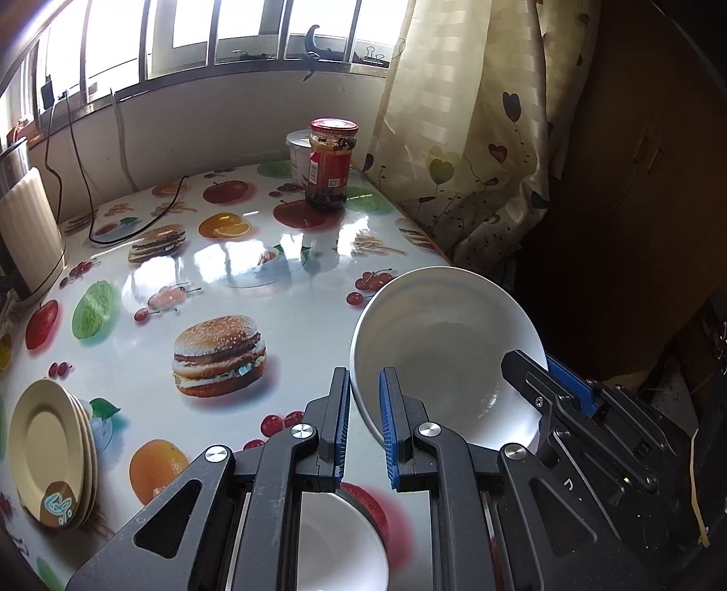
- How far is the white bowl seen at (448, 346) away from the table seen at (296, 309) in inches? No need to be exact. Digits only.
= 7
- Work out how far the surface at (385, 361) is from the white tub seen at (298, 155). Give it in inches. No need to be exact. Digits only.
= 15
- If you measured from the camera, would the white bowl seen at (448, 346) or the surface at (286, 227) be closer?
= white bowl seen at (448, 346)
- How far does the camera sit from the curtain seen at (464, 137) in inches? No need to be exact. Digits only.
= 17
- Quick one: depth of the table seen at (296, 309) in inches? No need to be exact. Digits only.
= 11
- Please tell me the depth of the red-lidded jar seen at (331, 164) as seen from the camera. Give it in inches. No need to be exact. Digits only.
= 14
- Estimate the camera's range to the surface at (179, 240). Give it in inches. No need to be exact. Digits only.
= 13
- Distance of the white tub seen at (298, 155) from the lens in inches? No need to be exact. Digits only.
= 16
